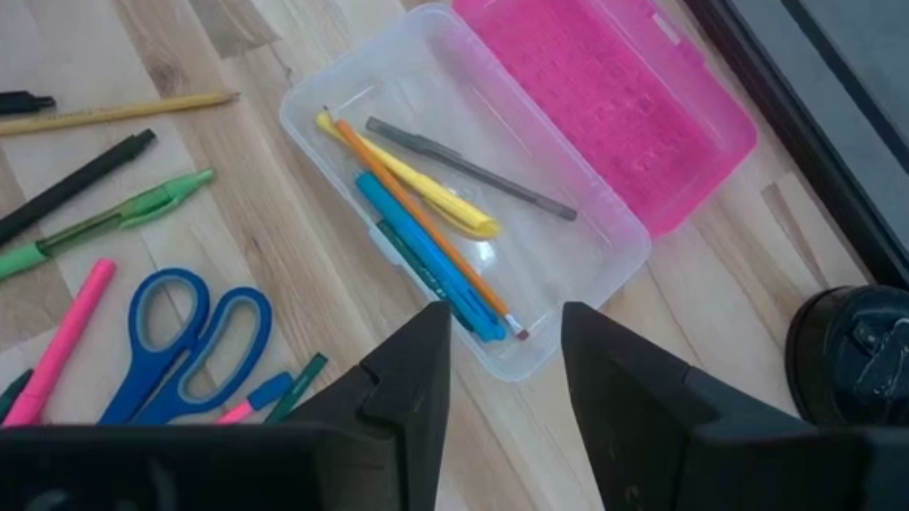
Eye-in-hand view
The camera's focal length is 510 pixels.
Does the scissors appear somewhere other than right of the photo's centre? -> yes
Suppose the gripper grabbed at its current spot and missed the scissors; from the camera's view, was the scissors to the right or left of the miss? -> left
